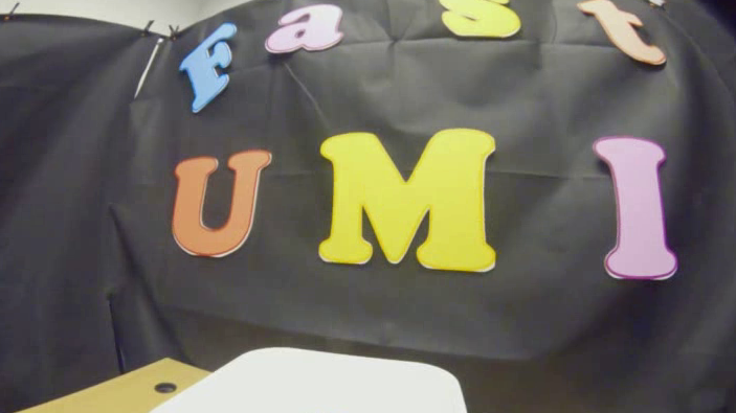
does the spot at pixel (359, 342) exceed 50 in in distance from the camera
nope
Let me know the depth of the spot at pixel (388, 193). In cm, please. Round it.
65 cm
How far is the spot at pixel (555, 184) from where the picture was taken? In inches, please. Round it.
22 in
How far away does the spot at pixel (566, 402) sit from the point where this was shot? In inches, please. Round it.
19 in
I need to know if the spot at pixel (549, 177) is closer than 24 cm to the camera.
nope
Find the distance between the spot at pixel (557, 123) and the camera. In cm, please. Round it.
58 cm
